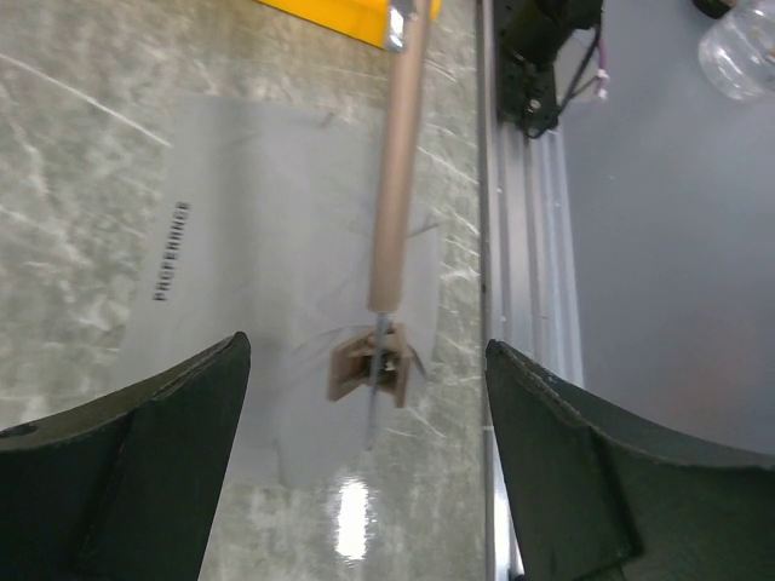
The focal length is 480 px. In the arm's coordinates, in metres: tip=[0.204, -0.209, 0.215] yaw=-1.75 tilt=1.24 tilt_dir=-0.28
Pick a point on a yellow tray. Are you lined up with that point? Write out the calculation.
Yellow tray: pixel (334, 17)
Where the gripper would land if lowered straight down: (354, 362)
Gap right in the image ≈ 0.003 m
Gap up in the image ≈ 0.354 m
Image right, in the arm's axes = (cos(yaw), sin(yaw)) = (cos(-1.75), sin(-1.75)) = (-0.178, -0.984)
Image up, in the arm's axes = (-sin(yaw), cos(yaw)) = (0.984, -0.178)
Move = gap right * image right + gap up * image up = 0.003 * (-0.178, -0.984) + 0.354 * (0.984, -0.178) = (0.348, -0.066) m
Target = tip + move = (0.204, -0.209) + (0.348, -0.066) = (0.552, -0.275) m
Distance to move = sqrt(0.348^2 + (-0.066)^2) = 0.354 m
Lined up (within 0.02 m)? 0.354 >= 0.02, so no
